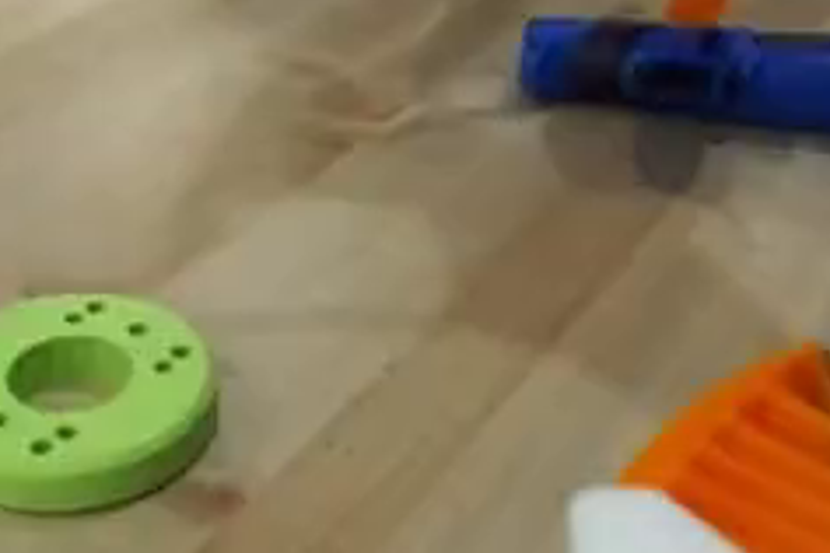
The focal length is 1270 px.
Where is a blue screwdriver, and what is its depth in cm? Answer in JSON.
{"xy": [828, 85], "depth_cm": 60.0}
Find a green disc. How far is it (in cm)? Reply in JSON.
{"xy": [68, 400], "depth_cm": 41.6}
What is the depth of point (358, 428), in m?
0.425
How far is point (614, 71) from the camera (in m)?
0.600
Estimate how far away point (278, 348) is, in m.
0.454
